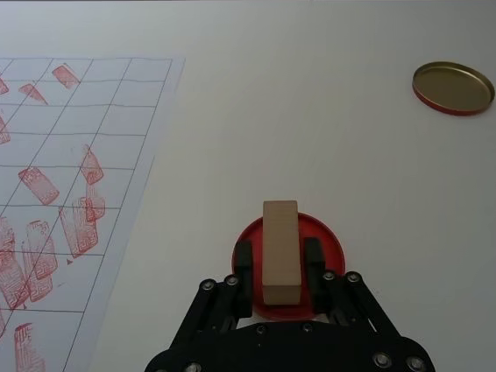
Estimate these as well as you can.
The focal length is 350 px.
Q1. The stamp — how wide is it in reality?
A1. 0.7 inches

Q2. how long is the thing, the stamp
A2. 2.0 inches

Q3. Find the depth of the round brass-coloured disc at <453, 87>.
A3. 11.8 inches

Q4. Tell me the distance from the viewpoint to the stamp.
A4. 6.4 inches

